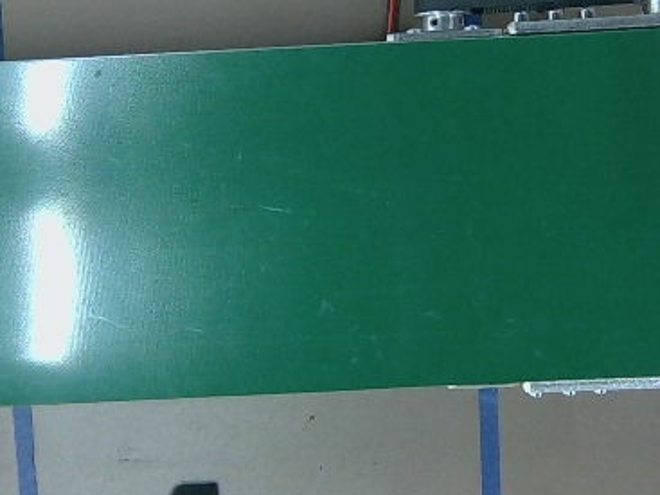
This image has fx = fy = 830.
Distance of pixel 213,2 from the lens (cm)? 41.9 cm
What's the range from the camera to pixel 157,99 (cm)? 36.7 cm
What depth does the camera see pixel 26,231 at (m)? 0.382 m
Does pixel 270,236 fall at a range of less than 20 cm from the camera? no
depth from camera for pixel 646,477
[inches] 17.0 in
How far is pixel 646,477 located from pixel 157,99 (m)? 0.310 m
